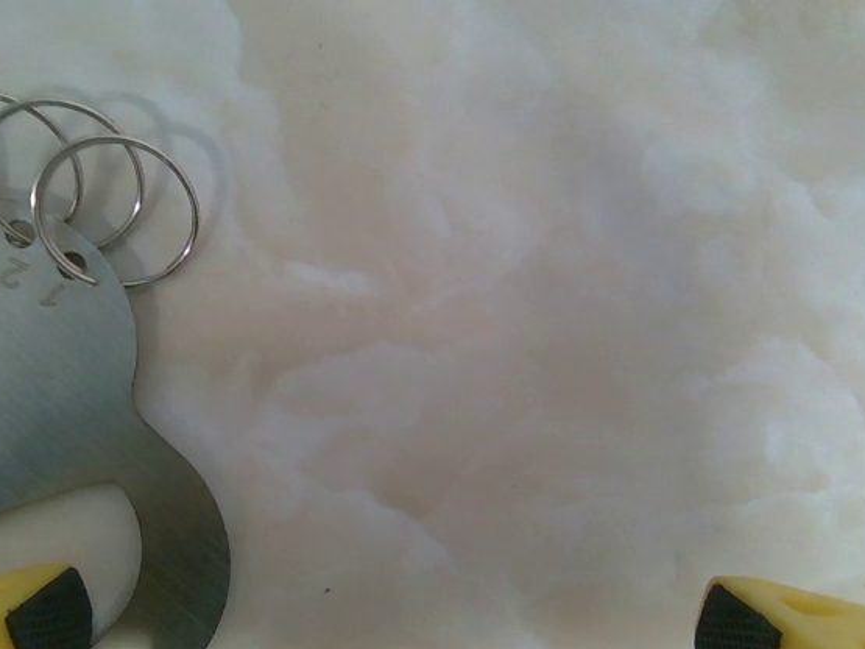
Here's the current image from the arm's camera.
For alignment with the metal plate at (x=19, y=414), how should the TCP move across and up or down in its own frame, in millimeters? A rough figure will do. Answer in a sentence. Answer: Shift 58 millimeters to the left and 26 millimeters up.
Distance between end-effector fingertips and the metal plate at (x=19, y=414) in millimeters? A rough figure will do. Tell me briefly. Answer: Looks like 65 millimeters.
